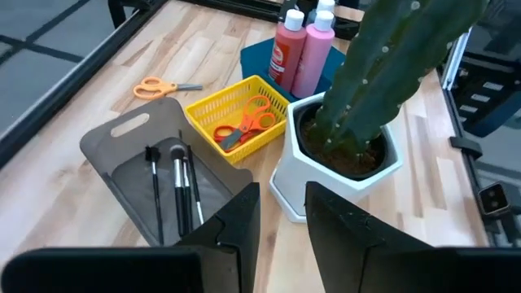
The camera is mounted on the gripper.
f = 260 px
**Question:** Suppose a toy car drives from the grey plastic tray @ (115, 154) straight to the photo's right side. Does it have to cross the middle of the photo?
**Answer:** Yes.

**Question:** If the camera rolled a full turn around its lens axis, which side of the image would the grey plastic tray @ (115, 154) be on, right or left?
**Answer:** Left.

